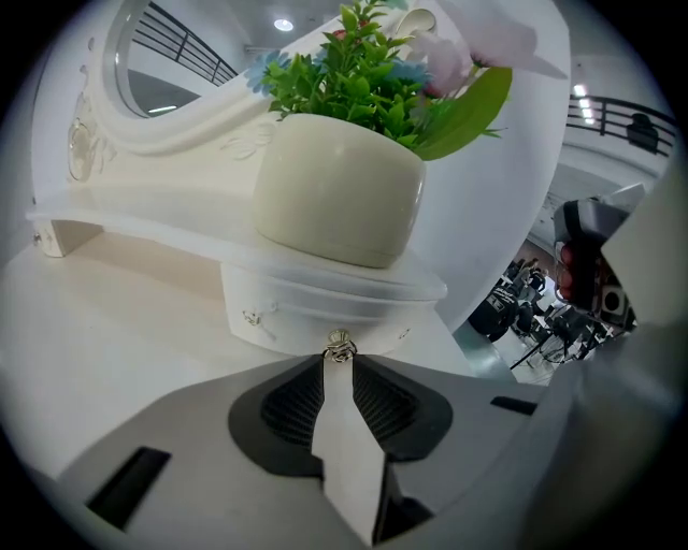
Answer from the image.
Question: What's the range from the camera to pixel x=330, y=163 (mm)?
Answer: 73 millimetres

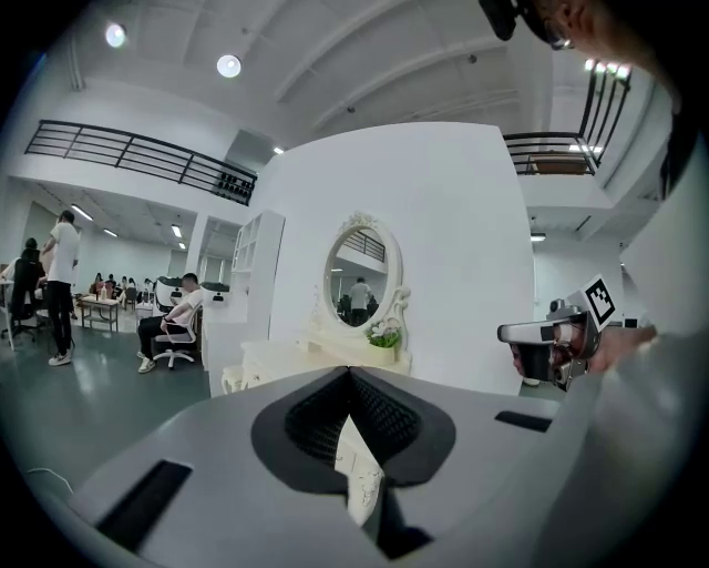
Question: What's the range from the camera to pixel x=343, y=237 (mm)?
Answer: 1055 millimetres

